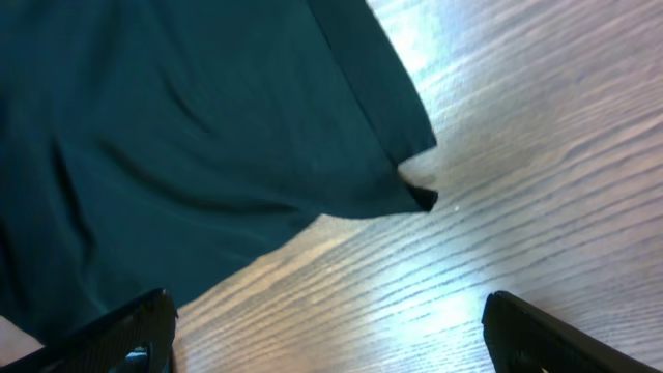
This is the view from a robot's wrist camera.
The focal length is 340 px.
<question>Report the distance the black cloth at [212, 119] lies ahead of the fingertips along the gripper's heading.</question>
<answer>0.215 m in the pointing direction.</answer>
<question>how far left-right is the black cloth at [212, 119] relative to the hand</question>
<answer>My estimate is 0.102 m left.</answer>
